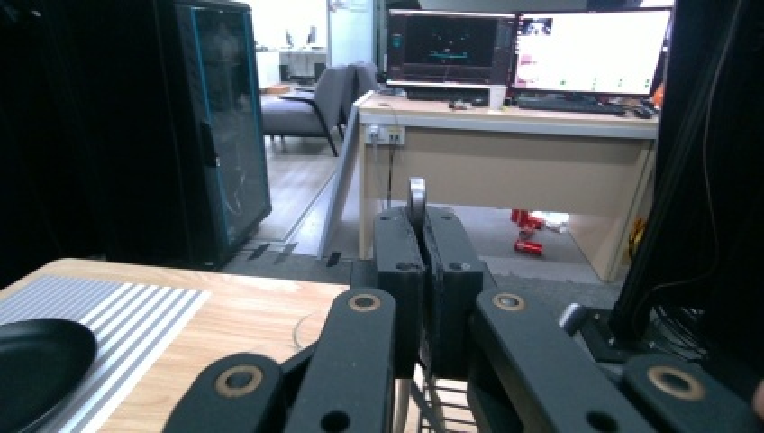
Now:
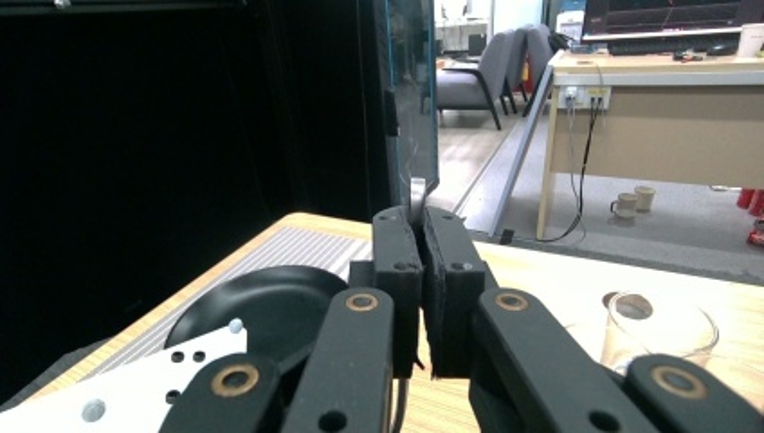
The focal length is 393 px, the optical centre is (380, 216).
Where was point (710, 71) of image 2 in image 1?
[472, 119]
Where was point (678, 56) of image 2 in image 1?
[451, 105]
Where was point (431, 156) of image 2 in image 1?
[261, 184]
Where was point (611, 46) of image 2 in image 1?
[409, 90]
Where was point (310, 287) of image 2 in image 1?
[48, 342]
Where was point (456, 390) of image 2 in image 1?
hidden
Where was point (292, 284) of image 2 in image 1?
[24, 341]
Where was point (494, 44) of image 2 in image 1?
[326, 77]
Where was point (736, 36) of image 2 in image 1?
[487, 93]
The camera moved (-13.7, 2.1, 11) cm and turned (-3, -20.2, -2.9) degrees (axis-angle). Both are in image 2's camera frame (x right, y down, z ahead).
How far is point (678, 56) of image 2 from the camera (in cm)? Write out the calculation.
Match in image 1: (451, 105)
Lens distortion: small
Corrected for the turn = (451, 105) rotated by (3, 20.2, 2.9) degrees = (621, 72)
Shift in x = 621 - 678 = -57 px
Pixels from centre = 621 - 380 = 241 px
Depth = (focal length * move right - pixels from centre * move ahead) / shift = (393 * (-13.7) - 241 * 11) / (-57) = (-5384.1 - 2651) / (-57) = -8035.1 / (-57) = 141.0 cm
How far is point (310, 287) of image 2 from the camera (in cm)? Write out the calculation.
Match in image 1: (48, 342)
Lens distortion: small
Corrected for the turn = (48, 342) rotated by (3, 20.2, 2.9) degrees = (235, 288)
Shift in x = 235 - 310 = -75 px
Pixels from centre = 235 - 380 = -145 px
Depth = (focal length * move right - pixels from centre * move ahead) / shift = (393 * (-13.7) - (-145) * 11) / (-75) = (-5384.1 - (-1595)) / (-75) = -3789.1 / (-75) = 50.5 cm
